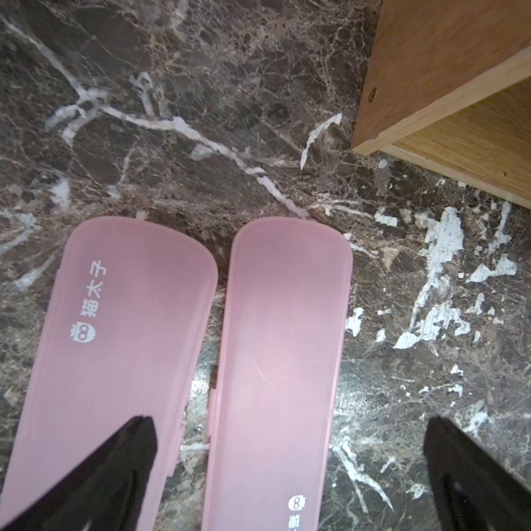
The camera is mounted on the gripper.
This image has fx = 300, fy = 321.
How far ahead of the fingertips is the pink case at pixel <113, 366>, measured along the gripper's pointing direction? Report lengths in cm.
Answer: Approx. 5.0 cm.
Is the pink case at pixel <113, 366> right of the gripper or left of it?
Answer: Left, judging by the image.
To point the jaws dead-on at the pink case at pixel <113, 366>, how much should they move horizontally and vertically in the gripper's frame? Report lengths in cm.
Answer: The gripper should go 8.8 cm left and 2.2 cm down.
